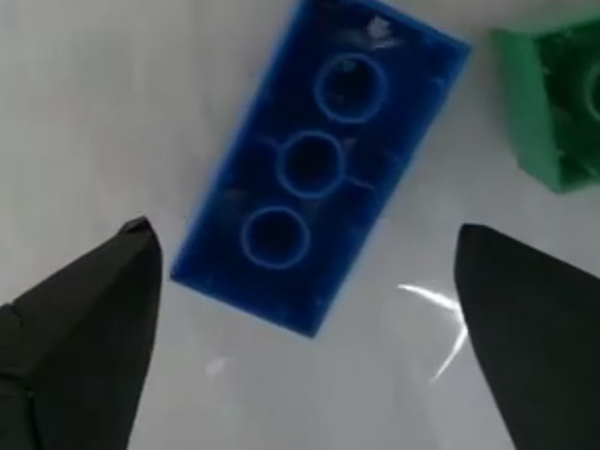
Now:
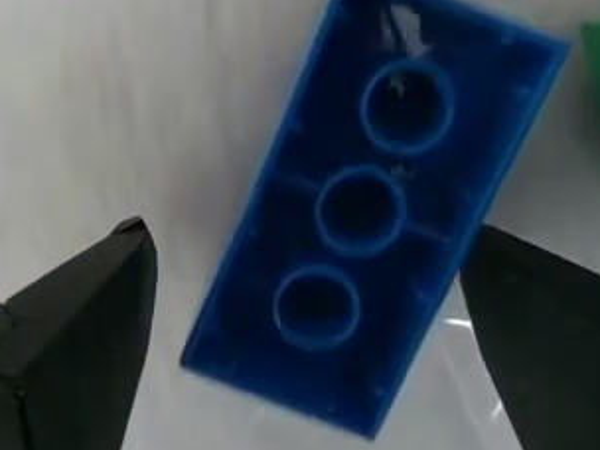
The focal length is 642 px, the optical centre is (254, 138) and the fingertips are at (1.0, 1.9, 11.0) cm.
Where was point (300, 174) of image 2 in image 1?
[267, 135]
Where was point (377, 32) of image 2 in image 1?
[331, 30]
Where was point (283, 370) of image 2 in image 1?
[248, 284]
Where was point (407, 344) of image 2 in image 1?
[342, 266]
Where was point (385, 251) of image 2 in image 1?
[329, 196]
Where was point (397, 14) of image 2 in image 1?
[346, 18]
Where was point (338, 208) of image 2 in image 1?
[294, 161]
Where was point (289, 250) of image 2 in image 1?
[256, 193]
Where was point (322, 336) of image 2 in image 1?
[279, 259]
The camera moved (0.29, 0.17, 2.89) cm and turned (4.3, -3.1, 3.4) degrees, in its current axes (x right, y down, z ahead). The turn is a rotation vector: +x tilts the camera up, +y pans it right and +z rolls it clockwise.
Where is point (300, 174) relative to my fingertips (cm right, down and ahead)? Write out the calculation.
Same point in image 1: (267, 135)
Lens distortion: small
With the camera's turn undone = (267, 135) rotated by (-4.3, 3.1, -3.4) degrees = (303, 181)
Disparity in y = 181 - 174 = 7 px, too small to triangulate
Depth ~ 9.4 cm
Right of the camera = (x - centre x) * depth / focal length = (300 - 254) * 9.4 / 642 = 0.7 cm
Down from the camera = (y - centre y) * depth / focal length = (174 - 138) * 9.4 / 642 = 0.5 cm
From the fingertips = (right, down, depth) - fingertips = (0.7, 0.5, 9.4) - (1.0, 1.9, 11.0) = (-0.3, -1.4, -1.6) cm
Would the fingertips close on that exact spot? no
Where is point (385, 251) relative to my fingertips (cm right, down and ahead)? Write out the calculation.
Same point in image 1: (329, 196)
Lens distortion: small
With the camera's turn undone = (329, 196) rotated by (-4.3, 3.1, -3.4) degrees = (370, 240)
Disparity in x = 370 - 385 = -15 px
Pixels from centre = 370 - 254 = 116 px
Depth = (focal length * move right - pixels from centre * move ahead) / disparity = (642 * 0.29 - 116 * 2.89) / (-15) = (186.18 - 335.24) / (-15) = -149.06 / (-15) = 9.9 cm
Right of the camera = (x - centre x) * depth / focal length = (385 - 254) * 9.9 / 642 = 2.0 cm
Down from the camera = (y - centre y) * depth / focal length = (251 - 138) * 9.9 / 642 = 1.7 cm
From the fingertips = (right, down, depth) - fingertips = (2.0, 1.7, 9.9) - (1.0, 1.9, 11.0) = (1.0, -0.2, -1.1) cm
Would the fingertips close on that exact spot? yes
